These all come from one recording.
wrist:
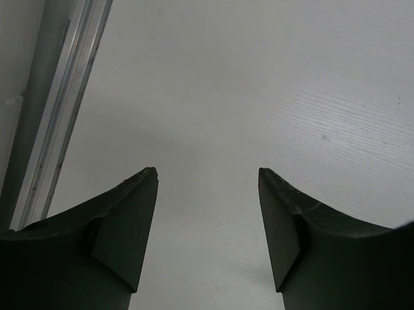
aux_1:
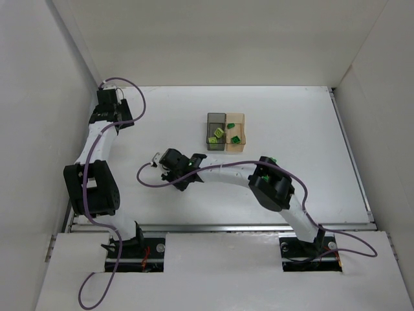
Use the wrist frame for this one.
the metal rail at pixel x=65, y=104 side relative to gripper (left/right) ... left
